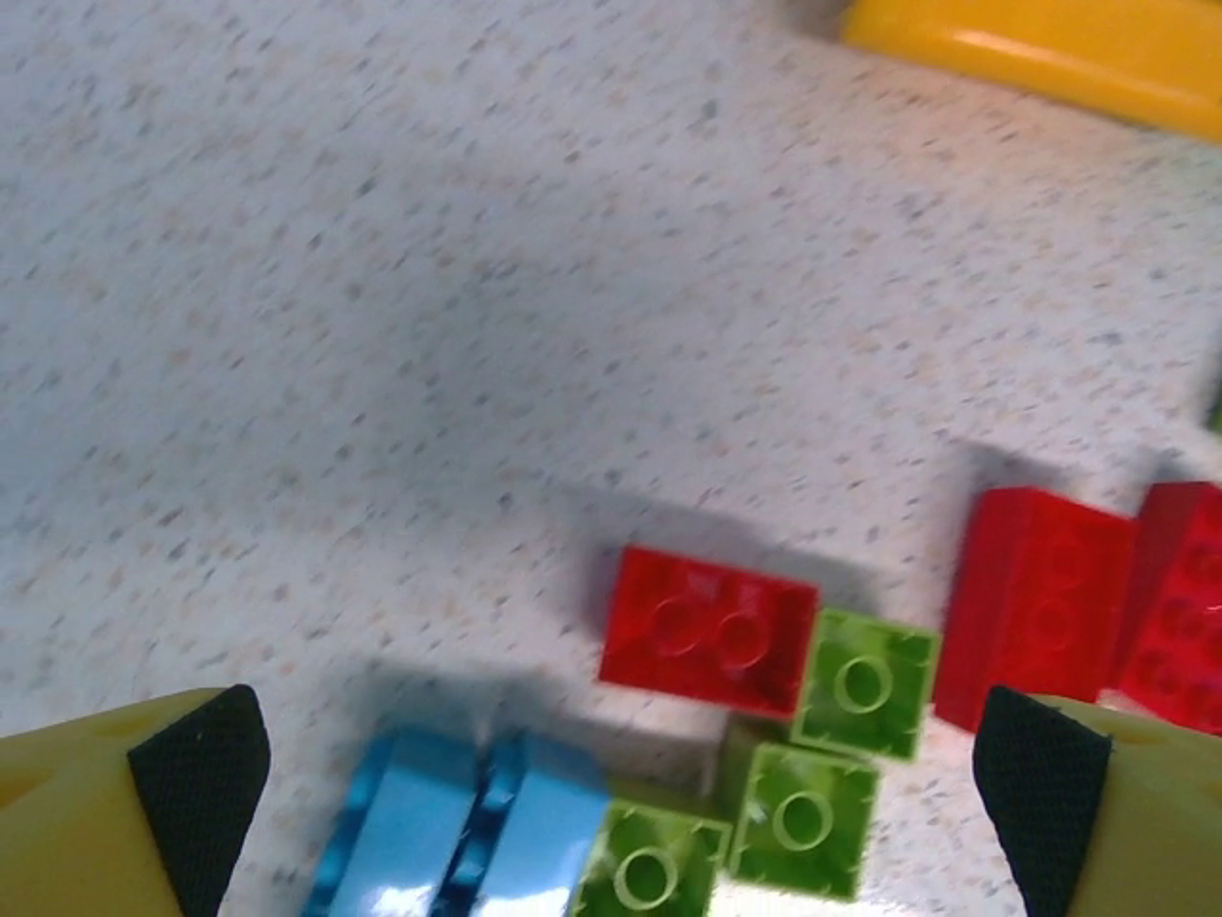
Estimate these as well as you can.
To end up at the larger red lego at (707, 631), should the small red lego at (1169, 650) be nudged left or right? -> left
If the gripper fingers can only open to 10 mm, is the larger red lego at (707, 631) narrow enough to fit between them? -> nope
